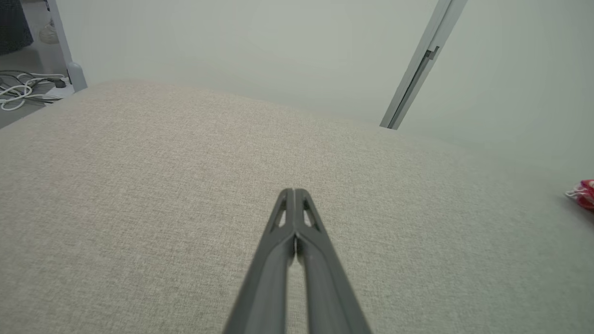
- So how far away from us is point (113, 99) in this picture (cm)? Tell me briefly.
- Measured from the camera, point (113, 99) is 33.5 centimetres away.
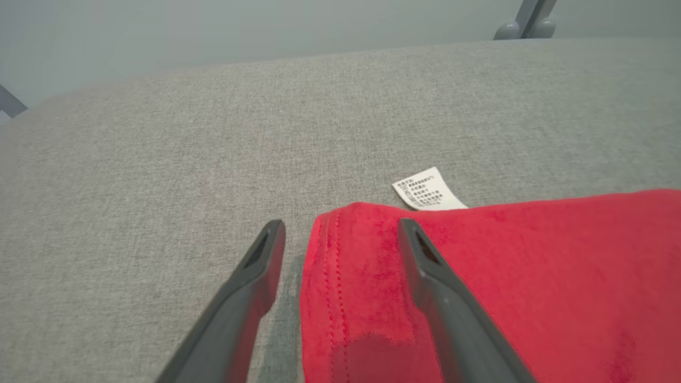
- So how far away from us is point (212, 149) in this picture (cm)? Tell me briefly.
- Measured from the camera, point (212, 149) is 17.9 centimetres away.
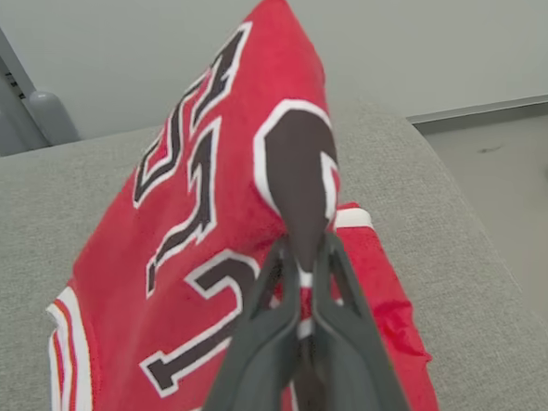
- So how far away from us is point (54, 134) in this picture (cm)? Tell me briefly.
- Measured from the camera, point (54, 134) is 67.1 centimetres away.
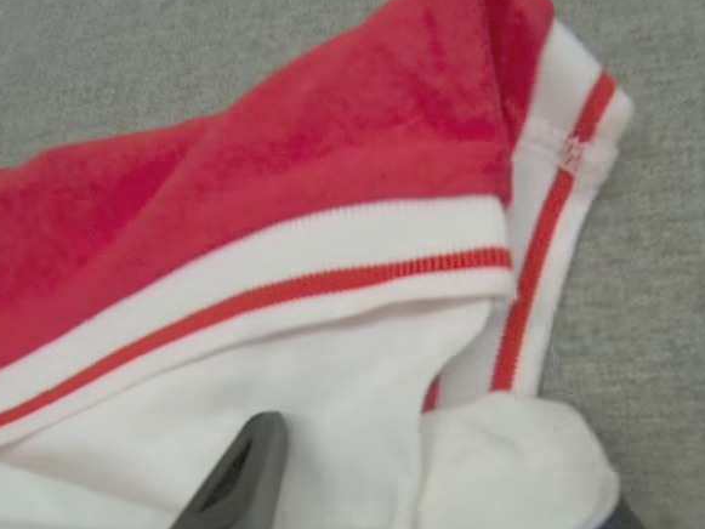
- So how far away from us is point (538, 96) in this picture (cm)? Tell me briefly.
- Measured from the camera, point (538, 96) is 9.8 centimetres away.
